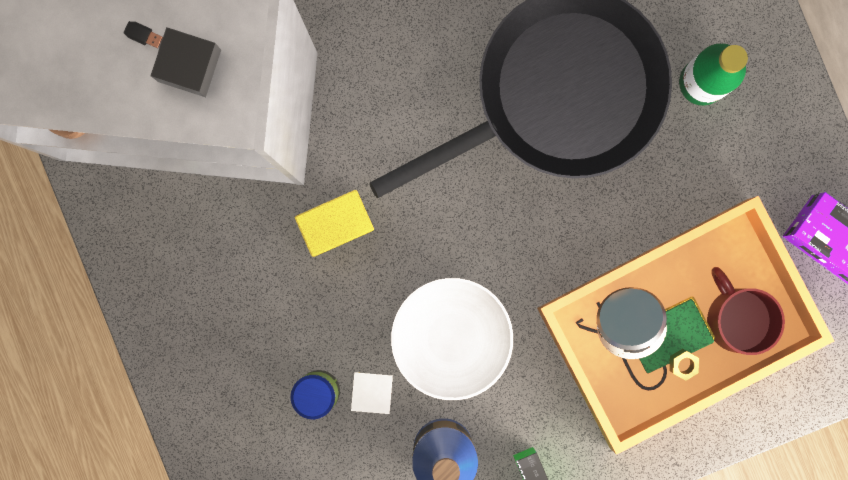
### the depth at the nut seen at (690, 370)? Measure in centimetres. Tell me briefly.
About 217 centimeters.

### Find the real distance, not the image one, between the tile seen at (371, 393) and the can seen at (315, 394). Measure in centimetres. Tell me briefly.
About 15 centimeters, straight-line.

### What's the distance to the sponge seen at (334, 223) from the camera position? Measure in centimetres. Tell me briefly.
It's roughly 220 centimeters from the lens.

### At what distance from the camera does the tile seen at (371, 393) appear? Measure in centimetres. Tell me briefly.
I'd estimate 222 centimeters.

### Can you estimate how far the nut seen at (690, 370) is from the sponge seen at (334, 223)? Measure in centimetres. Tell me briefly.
Straight line: 48 centimeters.

